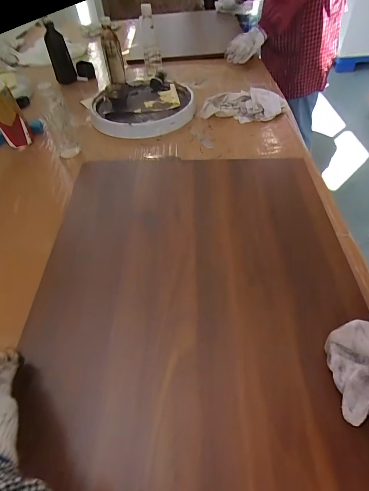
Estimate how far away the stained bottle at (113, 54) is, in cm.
98.9
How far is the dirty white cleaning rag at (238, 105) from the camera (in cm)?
85.0
